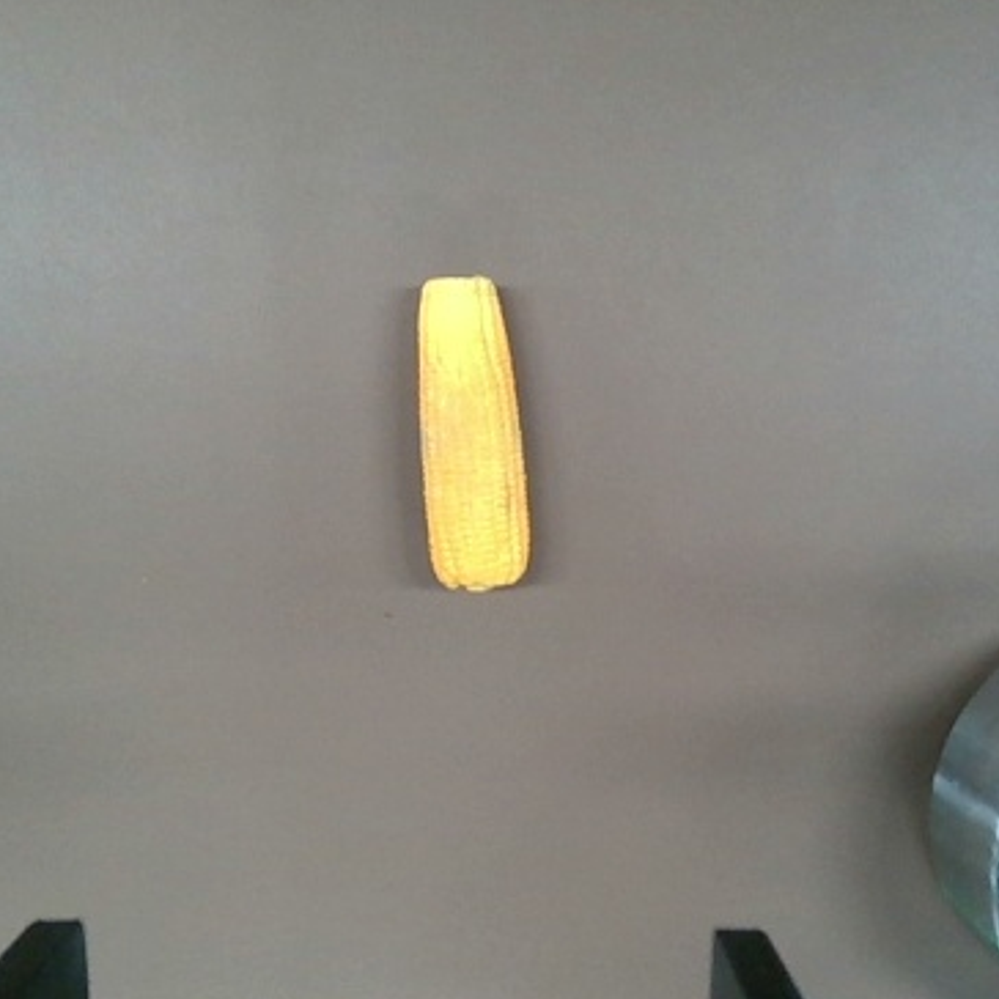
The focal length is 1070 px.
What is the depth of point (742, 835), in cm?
60.3
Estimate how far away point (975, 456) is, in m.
0.56
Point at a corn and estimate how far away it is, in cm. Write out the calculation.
Position in the image: (476, 473)
Opposite edges: (457, 279), (483, 588)
Apparent span = sqrt((483 - 457)**2 + (588 - 279)**2) = 310 px
Actual span ~ 15.1 cm
Distance from the camera = focal length * actual span / apparent span = 1070 * 15.1 / 310 = 52.1 cm
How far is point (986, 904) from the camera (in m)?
0.54
